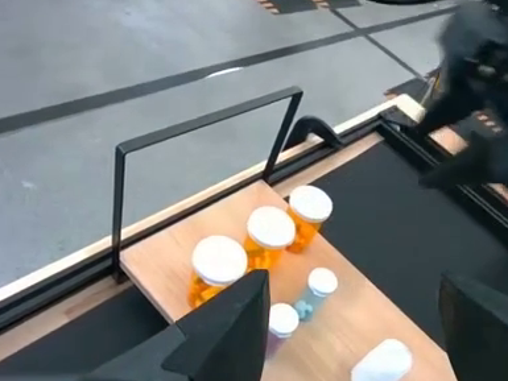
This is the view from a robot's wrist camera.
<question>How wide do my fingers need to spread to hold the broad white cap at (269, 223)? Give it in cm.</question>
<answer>4.5 centimetres</answer>
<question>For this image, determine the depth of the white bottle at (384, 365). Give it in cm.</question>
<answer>35.7 centimetres</answer>
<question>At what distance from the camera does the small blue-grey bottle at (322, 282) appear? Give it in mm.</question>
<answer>385 millimetres</answer>
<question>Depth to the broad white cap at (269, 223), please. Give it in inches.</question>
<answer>15.8 inches</answer>
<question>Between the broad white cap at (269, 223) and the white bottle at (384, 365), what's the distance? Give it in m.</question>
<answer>0.161 metres</answer>
